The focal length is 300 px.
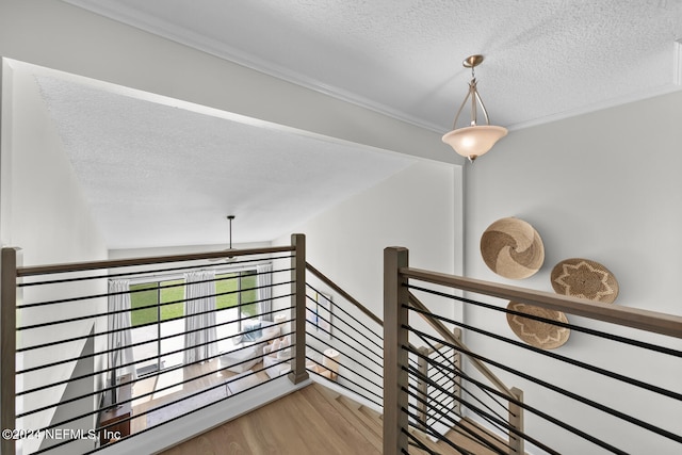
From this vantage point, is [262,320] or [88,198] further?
[262,320]

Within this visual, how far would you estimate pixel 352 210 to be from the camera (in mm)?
4559

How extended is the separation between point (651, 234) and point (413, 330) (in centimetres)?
216

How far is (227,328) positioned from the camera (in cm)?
729

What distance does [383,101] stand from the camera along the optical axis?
7.47 ft

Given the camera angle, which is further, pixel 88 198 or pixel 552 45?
pixel 88 198

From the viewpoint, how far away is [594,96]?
218 cm

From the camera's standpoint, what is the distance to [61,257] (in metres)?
2.13

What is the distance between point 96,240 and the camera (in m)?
3.78

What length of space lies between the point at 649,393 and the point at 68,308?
14.1 ft

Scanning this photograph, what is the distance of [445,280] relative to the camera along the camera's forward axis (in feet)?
3.22

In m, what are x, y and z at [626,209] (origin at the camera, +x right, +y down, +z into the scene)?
(2.11, -0.13, 2.19)

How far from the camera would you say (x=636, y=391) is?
214cm

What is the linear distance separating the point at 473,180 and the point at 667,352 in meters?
2.66

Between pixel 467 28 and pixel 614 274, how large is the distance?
211 cm

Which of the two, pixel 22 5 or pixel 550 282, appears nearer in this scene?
pixel 22 5

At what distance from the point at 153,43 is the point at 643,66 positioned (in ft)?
9.14

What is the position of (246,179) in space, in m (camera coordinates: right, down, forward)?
(-1.02, -0.52, 3.19)

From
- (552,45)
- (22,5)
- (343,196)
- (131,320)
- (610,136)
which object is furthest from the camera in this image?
(131,320)

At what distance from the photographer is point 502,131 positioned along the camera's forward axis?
64.3 inches

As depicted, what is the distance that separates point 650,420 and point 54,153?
14.6 ft

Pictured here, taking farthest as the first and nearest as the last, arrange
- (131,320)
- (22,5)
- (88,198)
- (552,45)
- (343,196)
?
(131,320), (343,196), (88,198), (552,45), (22,5)

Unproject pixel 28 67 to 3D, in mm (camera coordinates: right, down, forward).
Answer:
(-1308, -668, 1237)
